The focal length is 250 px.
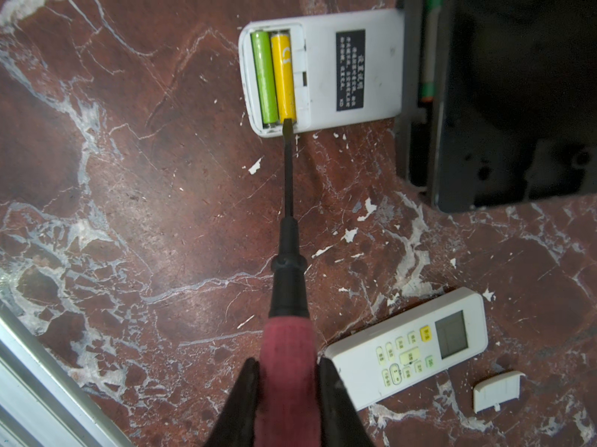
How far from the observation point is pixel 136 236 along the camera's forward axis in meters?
0.159

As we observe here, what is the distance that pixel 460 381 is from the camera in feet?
0.804

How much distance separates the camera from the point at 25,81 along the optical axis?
0.131 m

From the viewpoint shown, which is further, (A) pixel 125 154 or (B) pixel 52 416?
(B) pixel 52 416

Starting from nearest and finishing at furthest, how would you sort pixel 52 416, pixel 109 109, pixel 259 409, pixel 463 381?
pixel 259 409
pixel 109 109
pixel 52 416
pixel 463 381

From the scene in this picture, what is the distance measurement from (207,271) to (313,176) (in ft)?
0.317

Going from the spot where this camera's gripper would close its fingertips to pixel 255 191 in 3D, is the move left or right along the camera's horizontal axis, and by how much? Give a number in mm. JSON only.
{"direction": "left", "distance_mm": 23}

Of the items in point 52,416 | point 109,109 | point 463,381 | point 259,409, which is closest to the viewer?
point 259,409

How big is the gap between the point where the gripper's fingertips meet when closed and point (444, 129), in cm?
9.5

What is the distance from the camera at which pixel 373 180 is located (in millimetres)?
186

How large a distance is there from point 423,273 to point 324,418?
0.172 metres

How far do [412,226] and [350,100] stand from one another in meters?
0.103

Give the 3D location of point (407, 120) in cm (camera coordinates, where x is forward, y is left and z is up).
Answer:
(9.8, -4.1, 3.7)

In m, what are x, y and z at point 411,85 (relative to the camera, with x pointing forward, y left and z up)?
(0.092, -0.040, 0.045)

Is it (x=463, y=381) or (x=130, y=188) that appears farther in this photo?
(x=463, y=381)

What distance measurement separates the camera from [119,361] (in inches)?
6.79

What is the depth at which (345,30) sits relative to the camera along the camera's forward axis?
0.141m

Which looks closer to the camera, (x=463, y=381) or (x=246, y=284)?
(x=246, y=284)

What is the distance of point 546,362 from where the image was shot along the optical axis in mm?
263

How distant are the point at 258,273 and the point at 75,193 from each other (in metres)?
0.124

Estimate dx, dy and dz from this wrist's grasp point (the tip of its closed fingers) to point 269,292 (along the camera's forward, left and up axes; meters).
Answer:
(0.093, 0.015, 0.003)

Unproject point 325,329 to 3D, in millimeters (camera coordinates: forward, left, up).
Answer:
(203, -21, -79)

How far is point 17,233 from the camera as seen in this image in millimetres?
144

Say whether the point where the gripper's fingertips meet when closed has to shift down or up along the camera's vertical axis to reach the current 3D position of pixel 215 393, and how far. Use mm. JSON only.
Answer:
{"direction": "down", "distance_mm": 74}

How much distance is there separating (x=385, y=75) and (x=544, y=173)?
95 mm

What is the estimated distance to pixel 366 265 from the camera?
19.9cm

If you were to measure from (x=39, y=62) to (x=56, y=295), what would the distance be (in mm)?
131
